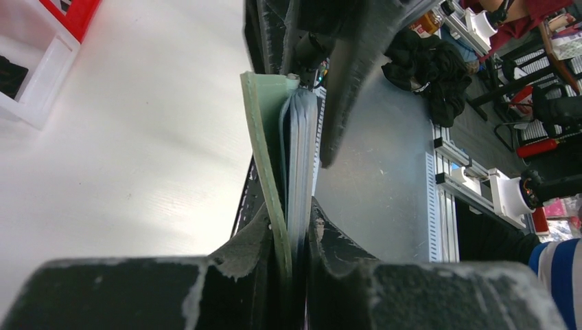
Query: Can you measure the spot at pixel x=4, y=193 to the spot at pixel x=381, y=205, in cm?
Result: about 58.7 centimeters
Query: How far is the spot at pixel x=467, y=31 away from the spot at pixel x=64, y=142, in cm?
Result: about 146.0 centimeters
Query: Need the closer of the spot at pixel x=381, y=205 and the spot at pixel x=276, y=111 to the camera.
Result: the spot at pixel x=276, y=111
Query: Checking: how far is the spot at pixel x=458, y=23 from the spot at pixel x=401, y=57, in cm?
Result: about 68.9 centimeters
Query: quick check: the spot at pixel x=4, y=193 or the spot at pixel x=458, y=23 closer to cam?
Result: the spot at pixel x=4, y=193
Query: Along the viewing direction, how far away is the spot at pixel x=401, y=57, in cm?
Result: about 77.8 centimeters
